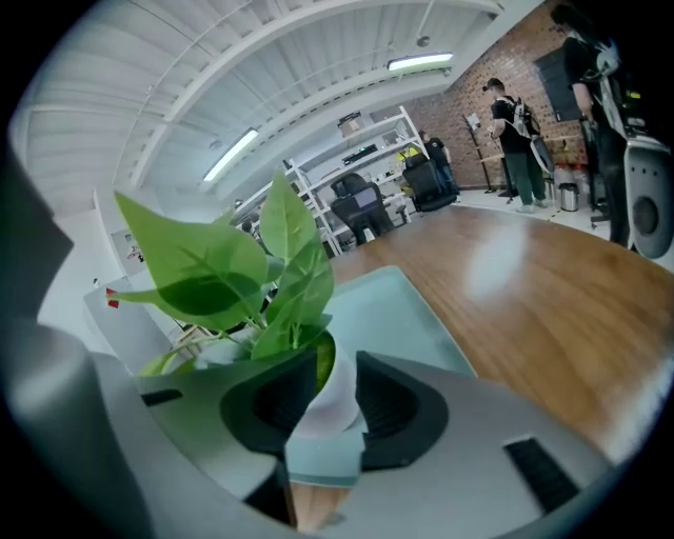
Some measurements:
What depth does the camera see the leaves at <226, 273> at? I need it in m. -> 0.09
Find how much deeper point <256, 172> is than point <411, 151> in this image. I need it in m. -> 0.46
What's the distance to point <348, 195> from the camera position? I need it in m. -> 1.27
